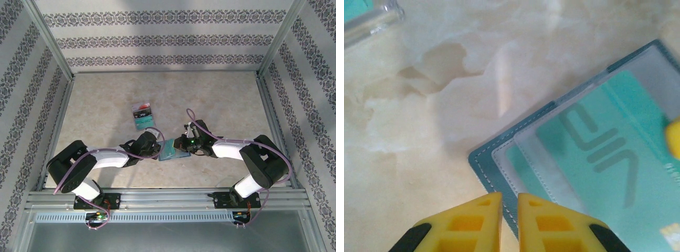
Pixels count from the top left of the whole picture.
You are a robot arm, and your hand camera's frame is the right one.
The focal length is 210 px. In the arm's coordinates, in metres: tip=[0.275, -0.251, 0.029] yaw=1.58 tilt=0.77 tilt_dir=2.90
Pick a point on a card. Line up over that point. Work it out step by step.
Card: at (591, 158)
Spot straight below the gripper: (505, 201)
Offset right in the image ≈ 0.049 m
Offset up in the image ≈ 0.024 m
Image right, in the arm's axes = (cos(yaw), sin(yaw)) = (cos(1.58), sin(1.58)) = (-0.009, 1.000)
Image up, in the arm's axes = (-sin(yaw), cos(yaw)) = (-1.000, -0.009)
Move = offset right × image right + offset up × image up = 0.049 × (-0.009, 1.000) + 0.024 × (-1.000, -0.009) = (-0.024, 0.049) m
New position = tip + move = (0.275, -0.251) + (-0.024, 0.049) = (0.251, -0.202) m
Distance to move = √((-0.024)² + 0.049²) = 0.055 m
Already lined up (within 0.02 m)? 0.055 ≥ 0.02, so no
